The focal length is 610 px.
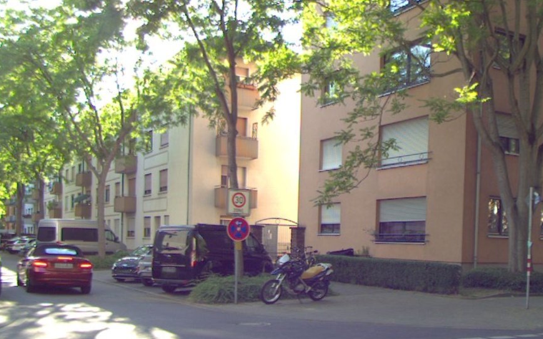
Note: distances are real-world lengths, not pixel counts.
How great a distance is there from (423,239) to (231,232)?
9.18 meters

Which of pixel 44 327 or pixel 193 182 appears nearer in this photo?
pixel 44 327

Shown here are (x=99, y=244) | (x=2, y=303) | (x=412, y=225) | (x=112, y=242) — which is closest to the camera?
(x=2, y=303)

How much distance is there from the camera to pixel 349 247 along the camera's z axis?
24.2 metres

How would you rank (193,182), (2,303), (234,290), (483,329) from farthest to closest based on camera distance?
1. (193,182)
2. (234,290)
3. (2,303)
4. (483,329)

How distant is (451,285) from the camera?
687 inches

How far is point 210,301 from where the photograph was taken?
51.1 ft

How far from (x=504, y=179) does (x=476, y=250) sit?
3.26m

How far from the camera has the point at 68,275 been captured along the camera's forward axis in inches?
667

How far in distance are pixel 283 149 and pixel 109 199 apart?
18.7 metres

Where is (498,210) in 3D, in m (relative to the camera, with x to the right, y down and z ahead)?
(8.39, 1.45, 22.43)

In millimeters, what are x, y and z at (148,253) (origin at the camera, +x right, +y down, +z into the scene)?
(-3785, 2496, 18952)

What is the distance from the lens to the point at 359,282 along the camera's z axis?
2058 centimetres

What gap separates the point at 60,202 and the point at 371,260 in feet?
181

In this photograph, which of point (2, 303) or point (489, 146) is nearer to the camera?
point (2, 303)

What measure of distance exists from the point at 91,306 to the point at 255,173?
23.8 meters

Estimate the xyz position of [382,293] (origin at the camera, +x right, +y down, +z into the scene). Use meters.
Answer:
(3.10, 3.34, 16.86)

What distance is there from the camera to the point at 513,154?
22.3 meters

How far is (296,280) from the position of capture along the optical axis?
16.0 meters

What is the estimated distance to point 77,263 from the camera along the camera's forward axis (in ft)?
56.6

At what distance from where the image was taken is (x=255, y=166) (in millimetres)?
37007

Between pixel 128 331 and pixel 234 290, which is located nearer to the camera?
pixel 128 331

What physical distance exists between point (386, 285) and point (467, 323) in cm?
785
